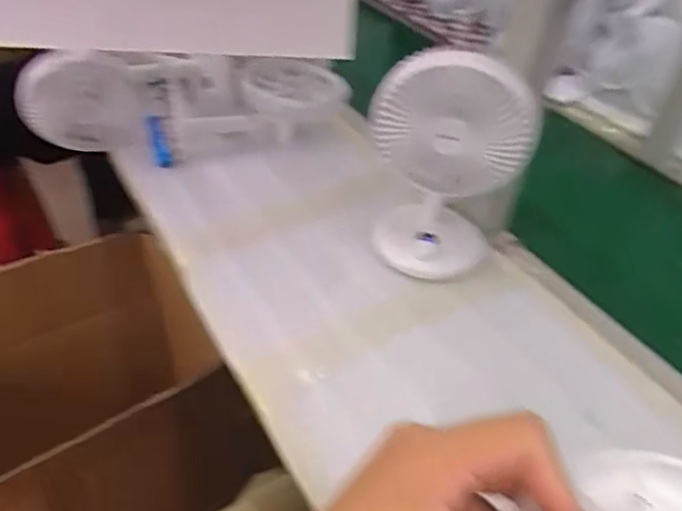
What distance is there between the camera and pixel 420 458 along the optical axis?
8.49 inches

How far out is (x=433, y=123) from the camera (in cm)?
47.5

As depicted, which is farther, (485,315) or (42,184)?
(42,184)

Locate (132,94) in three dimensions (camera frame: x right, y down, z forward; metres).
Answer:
(-0.252, -0.194, 0.705)

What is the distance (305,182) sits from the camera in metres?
0.758

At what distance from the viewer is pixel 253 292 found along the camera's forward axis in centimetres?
58.5

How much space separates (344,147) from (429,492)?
0.598 meters

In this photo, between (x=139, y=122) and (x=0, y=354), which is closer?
(x=139, y=122)

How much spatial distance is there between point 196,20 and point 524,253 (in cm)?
40.7

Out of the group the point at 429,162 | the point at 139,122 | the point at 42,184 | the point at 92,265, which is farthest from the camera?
the point at 42,184

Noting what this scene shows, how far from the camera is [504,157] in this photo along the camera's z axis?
0.496m

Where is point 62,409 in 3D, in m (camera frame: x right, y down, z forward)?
(-0.537, 0.296, 1.124)

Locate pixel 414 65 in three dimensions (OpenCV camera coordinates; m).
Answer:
(0.058, -0.150, 0.462)

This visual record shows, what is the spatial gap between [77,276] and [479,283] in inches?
30.36

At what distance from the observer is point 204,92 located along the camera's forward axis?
2.514 feet

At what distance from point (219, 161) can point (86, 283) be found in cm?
46.6

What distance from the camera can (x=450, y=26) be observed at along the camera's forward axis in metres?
1.132

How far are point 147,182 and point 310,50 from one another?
26.7 centimetres

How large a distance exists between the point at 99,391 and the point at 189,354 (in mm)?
192

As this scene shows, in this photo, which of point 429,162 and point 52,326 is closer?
point 429,162

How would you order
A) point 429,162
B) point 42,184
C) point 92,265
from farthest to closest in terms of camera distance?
point 42,184 → point 92,265 → point 429,162

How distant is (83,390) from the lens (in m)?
1.121

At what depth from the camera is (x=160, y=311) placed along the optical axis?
3.546 ft
